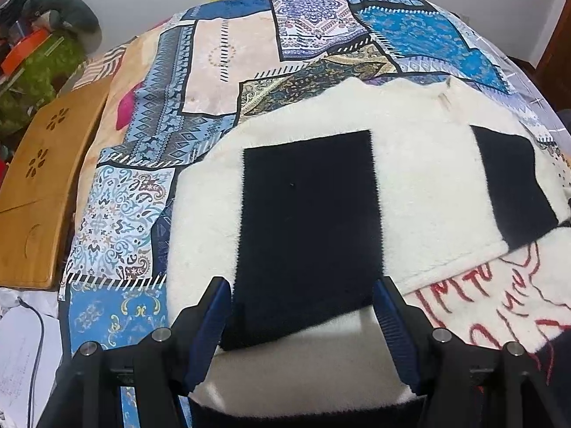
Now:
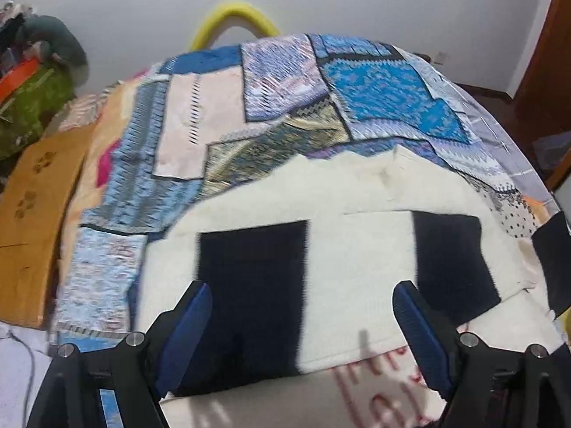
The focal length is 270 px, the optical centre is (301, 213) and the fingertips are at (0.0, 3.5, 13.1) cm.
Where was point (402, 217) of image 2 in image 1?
[467, 131]
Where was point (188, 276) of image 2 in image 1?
[231, 197]
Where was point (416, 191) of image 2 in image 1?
[474, 116]
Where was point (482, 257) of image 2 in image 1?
[537, 183]
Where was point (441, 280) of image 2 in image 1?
[507, 194]
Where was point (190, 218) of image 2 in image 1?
[231, 138]
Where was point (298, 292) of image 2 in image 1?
[368, 204]
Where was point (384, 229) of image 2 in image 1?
[450, 140]
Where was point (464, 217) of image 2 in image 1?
[522, 139]
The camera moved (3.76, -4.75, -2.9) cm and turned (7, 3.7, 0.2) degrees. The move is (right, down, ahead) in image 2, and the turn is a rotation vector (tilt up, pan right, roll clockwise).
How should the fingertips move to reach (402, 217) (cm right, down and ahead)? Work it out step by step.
In image 1: (467, 131)
Lens distortion: too large to triangulate
Depth ≈ 24.2 cm
Right of the camera ≈ 9.5 cm
Down from the camera ≈ 0.4 cm
From the fingertips = (right, down, depth) − fingertips = (9.5, 0.4, 24.2) − (0.0, 3.5, 13.1) = (9.5, -3.1, 11.1) cm
If I closed now, would that point be between the fingertips? no
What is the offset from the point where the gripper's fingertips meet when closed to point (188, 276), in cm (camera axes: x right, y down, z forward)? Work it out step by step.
In image 1: (231, 197)
Lens distortion: too large to triangulate
Depth ≈ 22.3 cm
Right of the camera ≈ -10.2 cm
Down from the camera ≈ 5.7 cm
From the fingertips = (right, down, depth) − fingertips = (-10.2, 5.7, 22.3) − (0.0, 3.5, 13.1) = (-10.2, 2.2, 9.2) cm
If I closed now, would that point be between the fingertips? no
